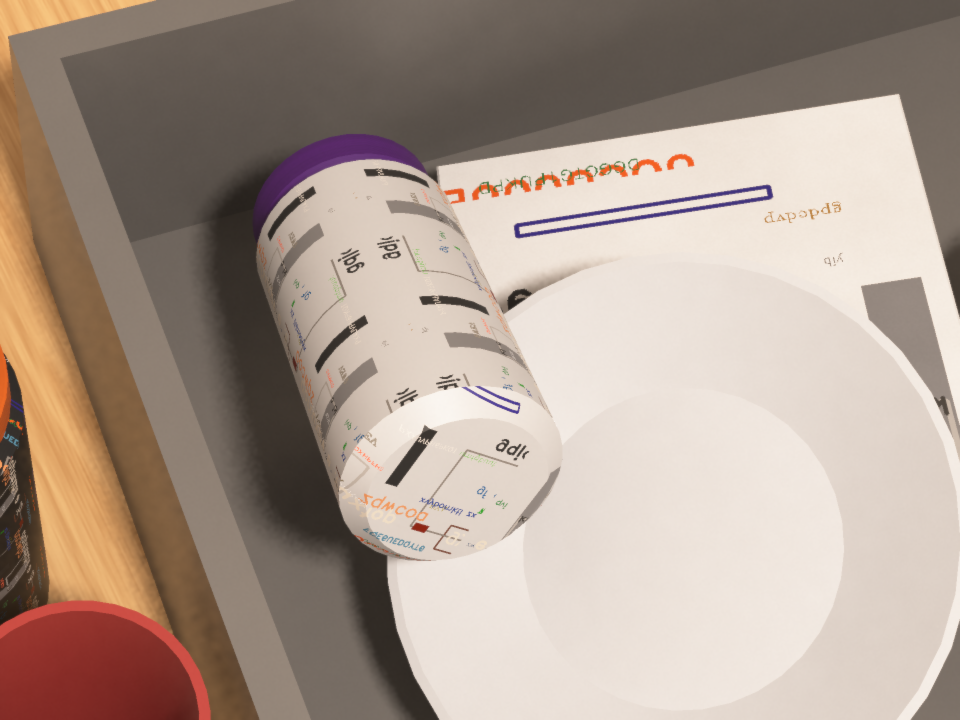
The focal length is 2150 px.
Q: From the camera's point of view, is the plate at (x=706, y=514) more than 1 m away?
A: Nope
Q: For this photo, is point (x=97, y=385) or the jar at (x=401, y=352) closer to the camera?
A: The jar at (x=401, y=352)
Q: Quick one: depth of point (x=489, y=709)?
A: Approximately 0.636 m
